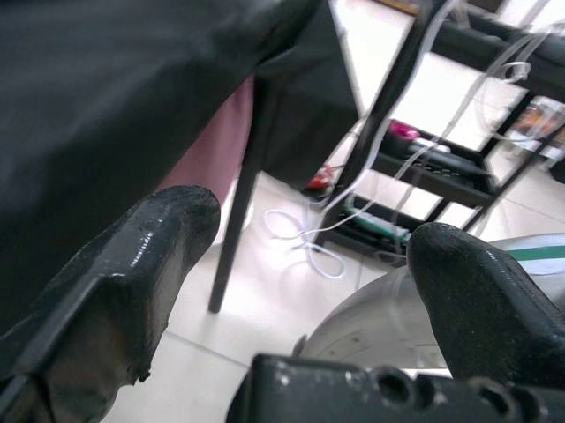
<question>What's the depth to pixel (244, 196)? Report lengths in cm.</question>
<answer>Approximately 54.0 centimeters.</answer>
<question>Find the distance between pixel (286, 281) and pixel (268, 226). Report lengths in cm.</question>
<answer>About 19.5 centimeters apart.</answer>
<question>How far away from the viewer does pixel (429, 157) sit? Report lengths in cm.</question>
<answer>Estimated at 87.1 centimeters.</answer>
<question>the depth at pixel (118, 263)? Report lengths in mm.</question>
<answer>About 60 millimeters from the camera.</answer>
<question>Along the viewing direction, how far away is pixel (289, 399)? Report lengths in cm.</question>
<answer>Estimated at 4.4 centimeters.</answer>
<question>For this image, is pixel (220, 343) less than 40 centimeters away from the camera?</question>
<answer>No.</answer>
